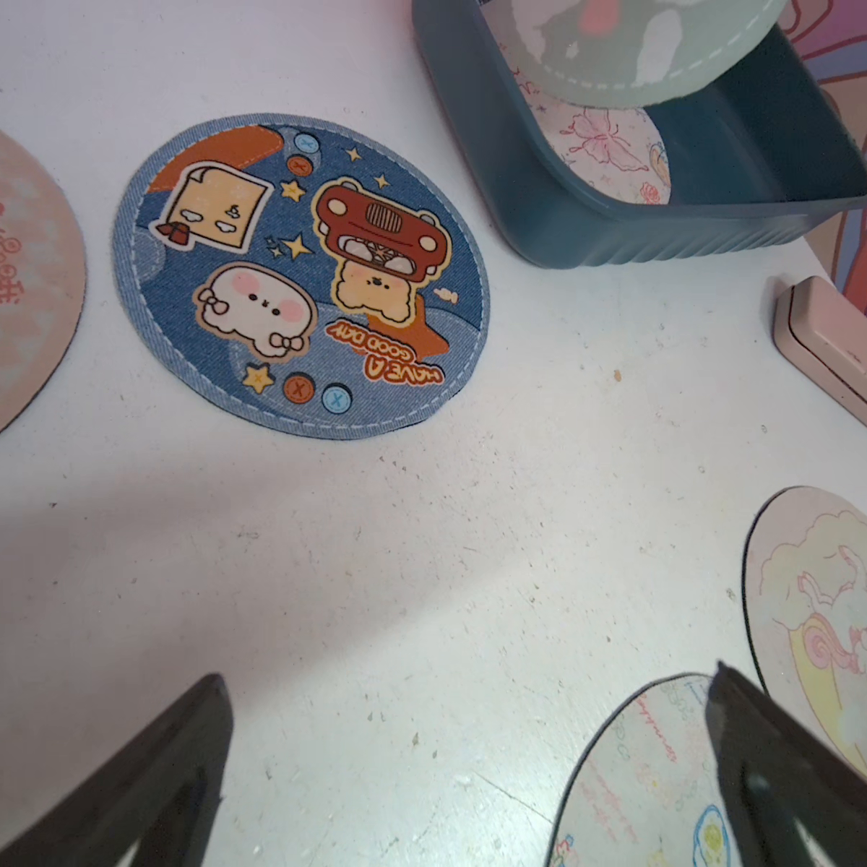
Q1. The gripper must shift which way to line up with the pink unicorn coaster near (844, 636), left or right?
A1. right

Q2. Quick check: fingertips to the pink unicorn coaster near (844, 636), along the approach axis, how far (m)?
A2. roughly 0.150m

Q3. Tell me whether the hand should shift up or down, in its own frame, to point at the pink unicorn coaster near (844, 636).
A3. down

